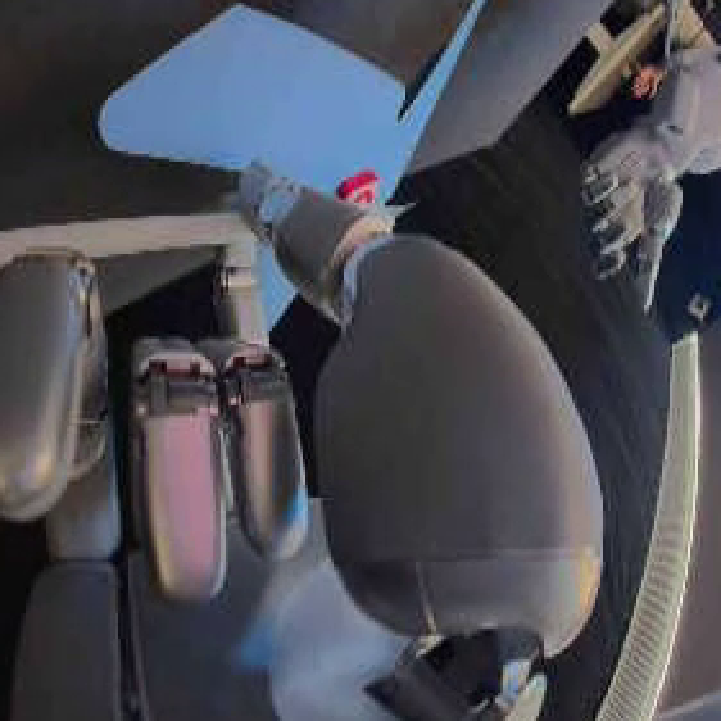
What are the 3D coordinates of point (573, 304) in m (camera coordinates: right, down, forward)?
(0.993, -0.179, 1.459)

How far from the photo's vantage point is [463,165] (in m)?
1.305

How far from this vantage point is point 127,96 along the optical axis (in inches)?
5.45

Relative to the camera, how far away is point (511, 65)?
439 millimetres

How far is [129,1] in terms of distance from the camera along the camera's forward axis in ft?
0.325

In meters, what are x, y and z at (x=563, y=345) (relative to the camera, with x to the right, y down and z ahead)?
(0.846, -0.030, 1.335)

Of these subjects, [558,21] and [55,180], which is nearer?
[55,180]

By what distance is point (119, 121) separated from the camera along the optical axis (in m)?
0.146

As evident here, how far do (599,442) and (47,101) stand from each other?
1.749 m

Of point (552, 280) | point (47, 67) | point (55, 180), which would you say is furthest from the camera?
point (552, 280)

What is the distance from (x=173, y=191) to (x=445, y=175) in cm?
119.4

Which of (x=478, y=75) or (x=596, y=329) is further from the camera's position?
(x=596, y=329)

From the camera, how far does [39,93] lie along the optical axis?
99 millimetres

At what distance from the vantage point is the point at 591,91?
3.811 feet

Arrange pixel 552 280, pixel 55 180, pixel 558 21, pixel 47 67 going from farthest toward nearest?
pixel 552 280
pixel 558 21
pixel 55 180
pixel 47 67

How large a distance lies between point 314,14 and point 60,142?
173mm

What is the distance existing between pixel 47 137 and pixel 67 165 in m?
0.025

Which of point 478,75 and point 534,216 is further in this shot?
point 534,216

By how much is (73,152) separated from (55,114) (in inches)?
1.12

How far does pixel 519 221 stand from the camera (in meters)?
1.404

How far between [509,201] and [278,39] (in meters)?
1.473

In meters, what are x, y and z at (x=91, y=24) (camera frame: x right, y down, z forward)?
(-0.121, -0.122, 0.094)

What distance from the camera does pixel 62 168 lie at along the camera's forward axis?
0.142 metres
